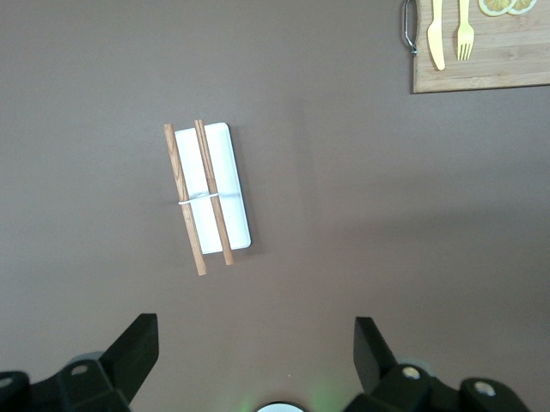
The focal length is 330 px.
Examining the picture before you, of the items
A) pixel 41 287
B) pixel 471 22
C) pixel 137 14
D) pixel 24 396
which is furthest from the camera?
pixel 41 287

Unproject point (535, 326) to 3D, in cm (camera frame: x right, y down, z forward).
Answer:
(51.1, 23.2, 65.4)

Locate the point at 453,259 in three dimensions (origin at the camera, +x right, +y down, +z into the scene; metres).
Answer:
(0.339, 0.097, 0.639)

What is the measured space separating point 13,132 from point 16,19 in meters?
0.20

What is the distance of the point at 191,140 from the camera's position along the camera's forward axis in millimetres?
614

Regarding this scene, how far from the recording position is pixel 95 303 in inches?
27.38

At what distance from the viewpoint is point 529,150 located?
0.60m

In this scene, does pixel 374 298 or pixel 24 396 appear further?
pixel 374 298

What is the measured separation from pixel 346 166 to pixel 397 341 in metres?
0.37

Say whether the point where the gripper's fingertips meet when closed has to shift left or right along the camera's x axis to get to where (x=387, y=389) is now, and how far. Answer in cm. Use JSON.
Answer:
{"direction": "right", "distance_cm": 4.4}

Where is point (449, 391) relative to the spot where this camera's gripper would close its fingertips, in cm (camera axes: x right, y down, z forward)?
(6.5, -0.5, -6.0)

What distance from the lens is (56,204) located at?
0.66m

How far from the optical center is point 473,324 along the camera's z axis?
0.66 metres

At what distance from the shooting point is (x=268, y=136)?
0.62m

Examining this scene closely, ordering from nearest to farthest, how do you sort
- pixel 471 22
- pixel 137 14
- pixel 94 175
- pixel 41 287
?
pixel 471 22
pixel 137 14
pixel 94 175
pixel 41 287

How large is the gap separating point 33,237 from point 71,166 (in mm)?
176

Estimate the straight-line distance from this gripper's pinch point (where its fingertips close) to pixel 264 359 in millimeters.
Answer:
591

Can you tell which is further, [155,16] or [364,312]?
[364,312]

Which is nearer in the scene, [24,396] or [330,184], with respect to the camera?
[24,396]

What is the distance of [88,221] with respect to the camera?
0.66 meters

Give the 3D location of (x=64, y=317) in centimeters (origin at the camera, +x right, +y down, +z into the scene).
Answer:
(-45.6, 23.0, 70.5)

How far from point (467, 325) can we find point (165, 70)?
762mm

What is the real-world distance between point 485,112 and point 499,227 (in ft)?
0.71

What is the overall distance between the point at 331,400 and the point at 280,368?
131 mm

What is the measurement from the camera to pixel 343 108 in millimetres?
601

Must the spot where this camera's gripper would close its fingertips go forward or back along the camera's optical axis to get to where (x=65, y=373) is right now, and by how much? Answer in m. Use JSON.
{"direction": "back", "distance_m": 0.061}

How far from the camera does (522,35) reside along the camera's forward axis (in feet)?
1.82
